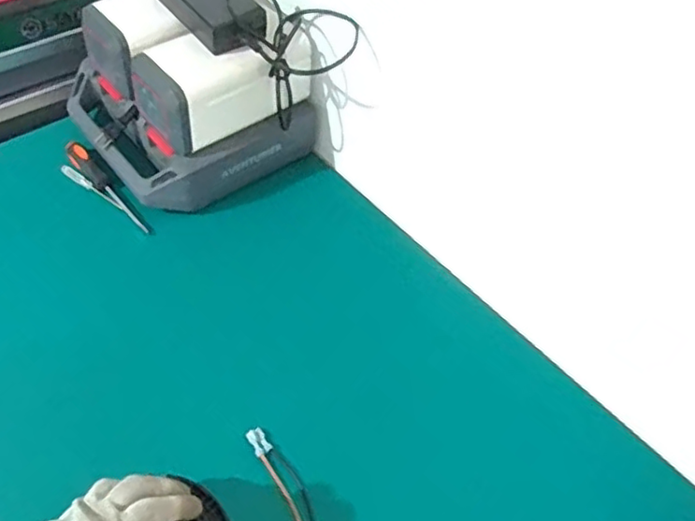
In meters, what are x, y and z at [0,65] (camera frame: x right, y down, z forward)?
(-0.483, -0.270, 0.809)

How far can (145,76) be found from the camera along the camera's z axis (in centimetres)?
69.2

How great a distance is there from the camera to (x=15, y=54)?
81.1cm

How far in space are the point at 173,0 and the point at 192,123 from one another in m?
0.191

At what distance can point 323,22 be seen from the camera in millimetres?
742

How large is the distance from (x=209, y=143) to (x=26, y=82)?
0.358 m

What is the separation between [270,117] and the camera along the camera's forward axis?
0.756 metres

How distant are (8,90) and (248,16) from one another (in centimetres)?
40.6

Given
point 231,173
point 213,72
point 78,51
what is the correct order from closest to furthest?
1. point 213,72
2. point 231,173
3. point 78,51

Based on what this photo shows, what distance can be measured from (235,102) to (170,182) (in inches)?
4.77

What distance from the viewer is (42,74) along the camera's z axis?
2.838 ft

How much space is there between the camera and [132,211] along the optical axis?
76.4 cm

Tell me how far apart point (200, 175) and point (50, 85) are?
34.9 centimetres

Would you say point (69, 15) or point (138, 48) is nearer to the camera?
point (138, 48)

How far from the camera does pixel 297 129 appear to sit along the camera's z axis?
31.09 inches

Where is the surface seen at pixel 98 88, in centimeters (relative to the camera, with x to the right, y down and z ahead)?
(-34.5, -23.8, 82.3)

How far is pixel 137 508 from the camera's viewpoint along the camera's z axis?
1.400ft

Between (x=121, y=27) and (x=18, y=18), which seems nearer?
(x=121, y=27)

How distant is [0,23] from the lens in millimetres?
775

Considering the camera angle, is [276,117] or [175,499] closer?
[175,499]

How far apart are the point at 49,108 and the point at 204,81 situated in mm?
386

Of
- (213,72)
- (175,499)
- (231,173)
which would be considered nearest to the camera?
(175,499)

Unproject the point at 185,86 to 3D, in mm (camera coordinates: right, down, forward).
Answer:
(-176, -188, 655)
